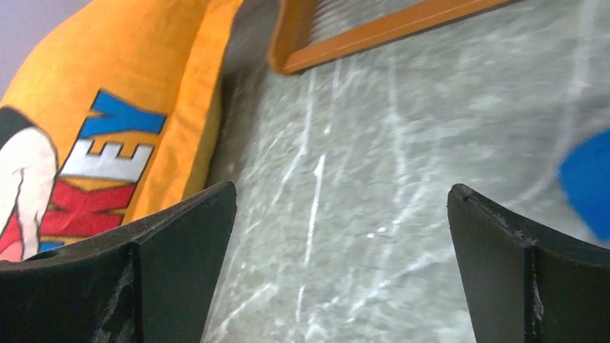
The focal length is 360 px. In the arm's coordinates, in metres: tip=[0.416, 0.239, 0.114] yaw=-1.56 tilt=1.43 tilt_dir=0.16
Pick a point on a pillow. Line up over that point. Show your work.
Pillow: at (107, 113)
Going straight down, the gripper lands at: (469, 235)
Gap right in the picture ≈ -0.312 m
Gap up in the picture ≈ 0.157 m
Picture right, in the arm's axes = (cos(yaw), sin(yaw)) = (cos(-1.56), sin(-1.56)) = (0.011, -1.000)
Picture up, in the arm's axes = (-sin(yaw), cos(yaw)) = (1.000, 0.011)
Move = gap right × picture right + gap up × picture up = -0.312 × (0.011, -1.000) + 0.157 × (1.000, 0.011) = (0.154, 0.314) m
Goal = tip + move = (0.416, 0.239) + (0.154, 0.314) = (0.570, 0.553) m
Length of the move = √(0.154² + 0.314²) = 0.350 m
Lined up already (within 0.02 m)? 0.350 ≥ 0.02, so no
